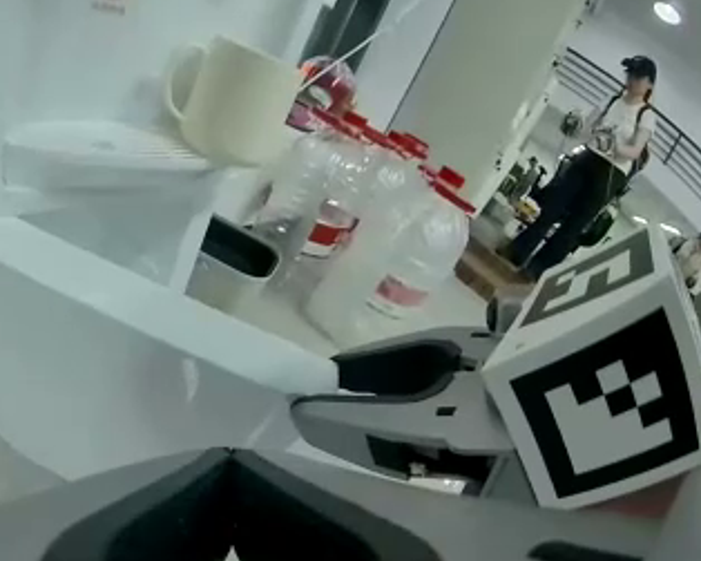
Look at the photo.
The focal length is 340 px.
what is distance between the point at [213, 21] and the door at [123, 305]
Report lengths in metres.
about 0.251 metres
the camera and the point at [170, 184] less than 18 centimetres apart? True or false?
false
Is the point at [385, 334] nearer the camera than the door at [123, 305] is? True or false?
false
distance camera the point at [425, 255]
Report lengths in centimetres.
about 81.1 centimetres
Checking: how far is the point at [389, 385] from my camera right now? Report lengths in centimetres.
about 23.6 centimetres
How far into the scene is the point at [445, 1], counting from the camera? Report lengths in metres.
about 1.179 metres
